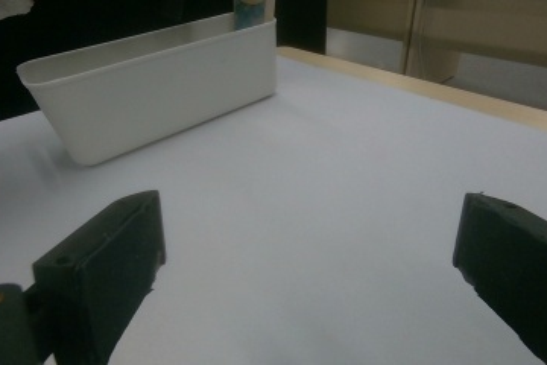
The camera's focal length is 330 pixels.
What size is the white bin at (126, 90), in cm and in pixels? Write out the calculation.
Actual size ~ 25.8 cm
Edge pixels: (46, 115), (274, 62)
Size in the image = sqrt((274 - 46)**2 + (115 - 62)**2) = 234 px
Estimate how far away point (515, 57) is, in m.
1.408
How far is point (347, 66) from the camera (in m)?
0.573
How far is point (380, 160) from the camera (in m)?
0.321
